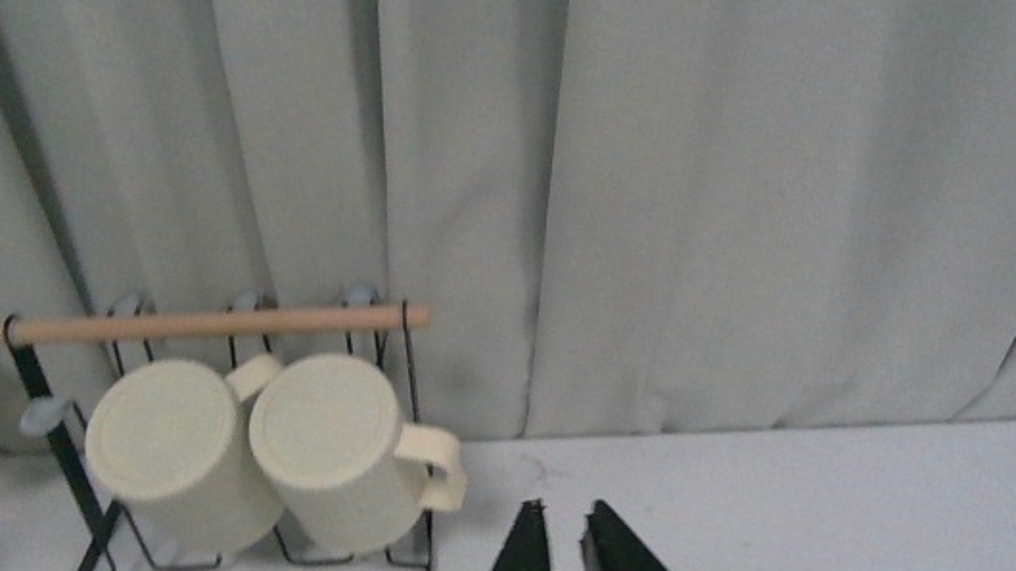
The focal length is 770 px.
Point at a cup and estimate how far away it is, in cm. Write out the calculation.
Location: (330, 441)
Opposite edges: (284, 498), (401, 417)
Size in the image = √((401 - 284)² + (498 - 417)²) = 142 px
Actual size ≈ 6.9 cm
Depth = focal length · actual size / size in the image = 770 · 6.9 / 142 = 37.4 cm
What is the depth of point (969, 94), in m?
0.41
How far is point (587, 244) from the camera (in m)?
0.45
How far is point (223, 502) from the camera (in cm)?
38.2
